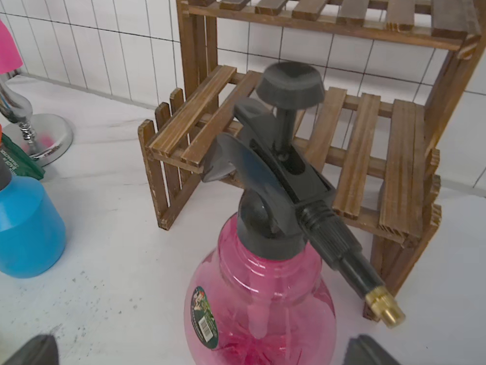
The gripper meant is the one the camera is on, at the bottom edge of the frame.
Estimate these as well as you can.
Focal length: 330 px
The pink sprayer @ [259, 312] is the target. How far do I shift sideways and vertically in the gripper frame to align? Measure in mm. right by 44mm; down by 125mm
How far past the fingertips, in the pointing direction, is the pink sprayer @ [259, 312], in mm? 121mm
